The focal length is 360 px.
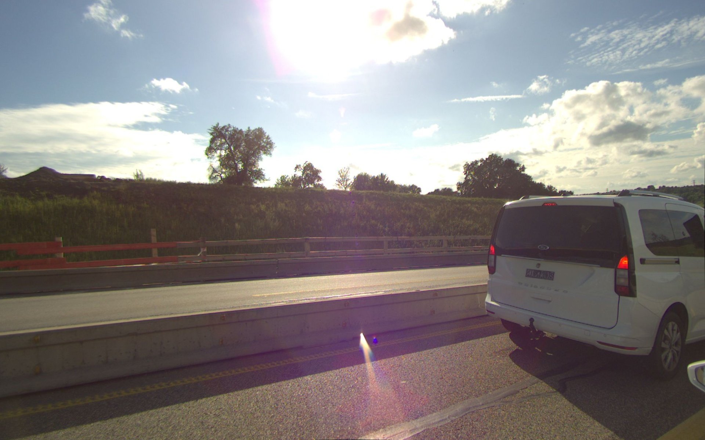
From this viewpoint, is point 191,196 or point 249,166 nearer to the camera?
point 191,196

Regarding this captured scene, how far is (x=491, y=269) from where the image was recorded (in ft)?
12.8

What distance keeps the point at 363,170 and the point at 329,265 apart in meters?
67.3

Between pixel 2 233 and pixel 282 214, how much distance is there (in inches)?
1042

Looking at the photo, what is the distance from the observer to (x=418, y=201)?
63228mm

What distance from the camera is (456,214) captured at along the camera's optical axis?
214 feet

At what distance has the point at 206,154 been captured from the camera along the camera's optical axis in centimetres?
6691

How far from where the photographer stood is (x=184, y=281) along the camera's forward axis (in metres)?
9.55

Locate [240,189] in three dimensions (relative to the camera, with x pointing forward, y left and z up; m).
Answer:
(49.59, 15.69, 4.41)

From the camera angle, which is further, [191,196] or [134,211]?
[191,196]

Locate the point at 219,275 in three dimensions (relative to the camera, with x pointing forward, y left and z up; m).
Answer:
(10.43, 3.93, -1.46)

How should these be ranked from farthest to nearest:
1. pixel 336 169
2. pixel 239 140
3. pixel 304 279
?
1. pixel 336 169
2. pixel 239 140
3. pixel 304 279

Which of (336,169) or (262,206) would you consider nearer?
(262,206)

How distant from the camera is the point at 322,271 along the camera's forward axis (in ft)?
38.8

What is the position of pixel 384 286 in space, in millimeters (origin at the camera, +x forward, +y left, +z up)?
(8135, -661, -1377)

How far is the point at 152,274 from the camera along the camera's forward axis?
964cm

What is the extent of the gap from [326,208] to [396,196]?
16.4 meters

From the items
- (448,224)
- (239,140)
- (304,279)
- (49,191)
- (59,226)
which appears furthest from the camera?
(239,140)

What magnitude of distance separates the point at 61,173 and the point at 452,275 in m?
51.9

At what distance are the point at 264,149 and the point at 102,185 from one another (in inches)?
1112

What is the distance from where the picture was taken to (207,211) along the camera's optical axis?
4220 centimetres

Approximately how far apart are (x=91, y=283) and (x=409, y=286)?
777cm

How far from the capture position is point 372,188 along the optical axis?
6339 centimetres
